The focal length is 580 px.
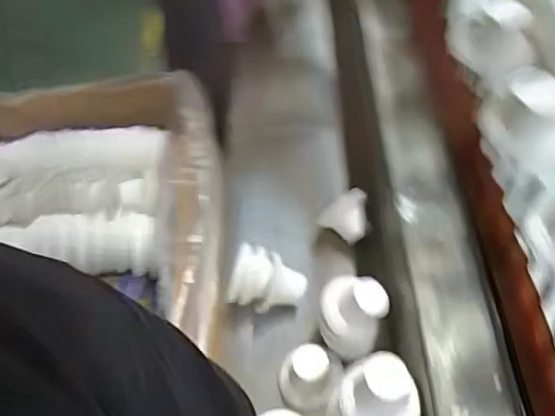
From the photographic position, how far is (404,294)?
78.3 centimetres

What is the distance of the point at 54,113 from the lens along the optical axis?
1.013 metres

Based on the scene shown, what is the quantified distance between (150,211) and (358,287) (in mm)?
335

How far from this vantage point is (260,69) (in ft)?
4.834

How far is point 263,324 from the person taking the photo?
0.921m

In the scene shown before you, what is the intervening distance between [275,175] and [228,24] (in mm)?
405

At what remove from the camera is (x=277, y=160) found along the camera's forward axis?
4.227 ft

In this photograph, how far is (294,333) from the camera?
3.037ft

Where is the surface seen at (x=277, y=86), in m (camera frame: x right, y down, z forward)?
(0.001, -0.315, 1.495)

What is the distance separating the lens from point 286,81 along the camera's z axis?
1.488m

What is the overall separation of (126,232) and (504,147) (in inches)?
20.76

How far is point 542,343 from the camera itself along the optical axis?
0.627 metres

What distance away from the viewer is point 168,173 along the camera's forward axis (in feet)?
2.882

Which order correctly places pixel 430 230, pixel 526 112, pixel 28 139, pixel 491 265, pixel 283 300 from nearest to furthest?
pixel 526 112 < pixel 491 265 < pixel 430 230 < pixel 283 300 < pixel 28 139

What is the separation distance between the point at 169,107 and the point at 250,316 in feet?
1.165

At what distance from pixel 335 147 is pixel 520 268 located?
0.624m

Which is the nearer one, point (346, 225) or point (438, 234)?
point (438, 234)

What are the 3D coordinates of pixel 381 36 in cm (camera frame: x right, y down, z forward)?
(18.9, -31.2, 104.3)

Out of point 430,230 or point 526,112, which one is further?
point 430,230

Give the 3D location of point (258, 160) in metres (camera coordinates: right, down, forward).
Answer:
(-0.043, -0.105, 1.290)

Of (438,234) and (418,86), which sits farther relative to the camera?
(418,86)

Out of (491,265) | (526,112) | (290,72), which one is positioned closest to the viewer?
(526,112)

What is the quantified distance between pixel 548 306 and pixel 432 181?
29.4 centimetres
